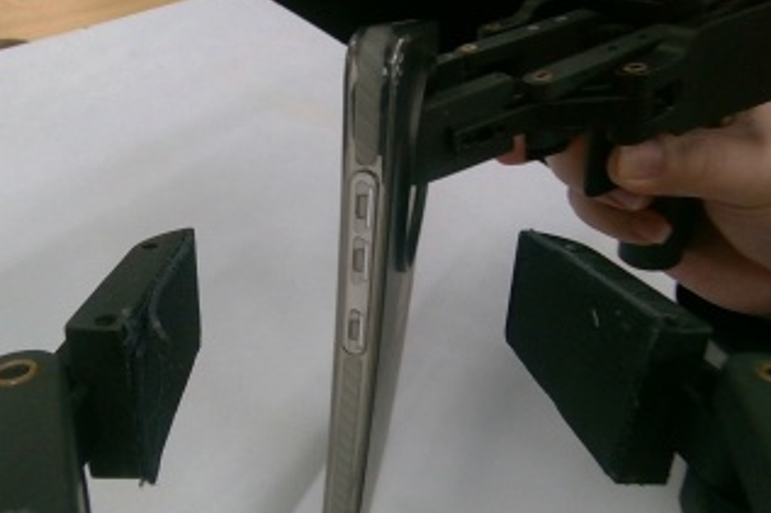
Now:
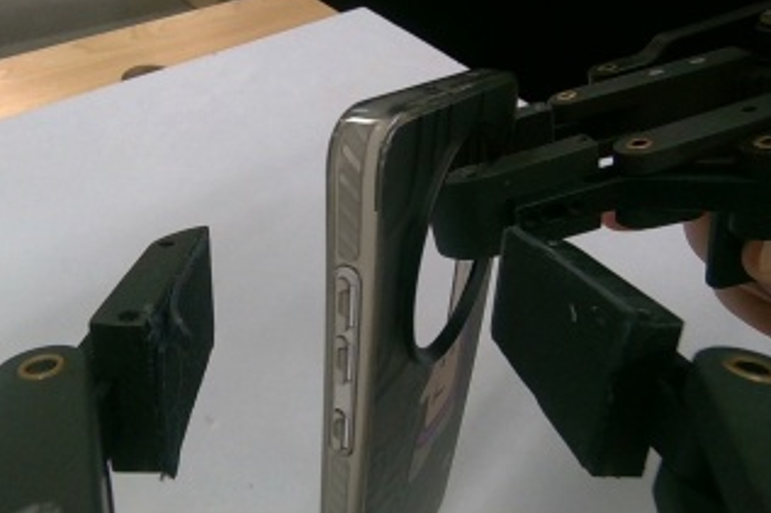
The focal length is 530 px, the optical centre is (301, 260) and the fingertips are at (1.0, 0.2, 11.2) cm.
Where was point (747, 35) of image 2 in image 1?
[592, 0]
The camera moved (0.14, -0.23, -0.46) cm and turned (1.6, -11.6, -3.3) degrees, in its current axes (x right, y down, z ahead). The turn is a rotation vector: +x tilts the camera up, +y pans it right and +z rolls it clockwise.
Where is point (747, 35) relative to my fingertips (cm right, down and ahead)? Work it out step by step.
In image 1: (592, 0)
Lens distortion: small, but the point shifts too little to triangulate reliably
Depth by eye ≈ 15.1 cm
Right of the camera = (x − centre x) × depth ÷ focal length = (747 − 301) × 15.1 ÷ 530 = 12.7 cm
Down from the camera = (y − centre y) × depth ÷ focal length = (35 − 260) × 15.1 ÷ 530 = -6.4 cm
From the fingertips = (right, down, depth) − fingertips = (12.7, -6.4, 15.1) − (1.0, 0.2, 11.2) = (11.7, -6.6, 3.9) cm
Would the fingertips close on that exact spot? no
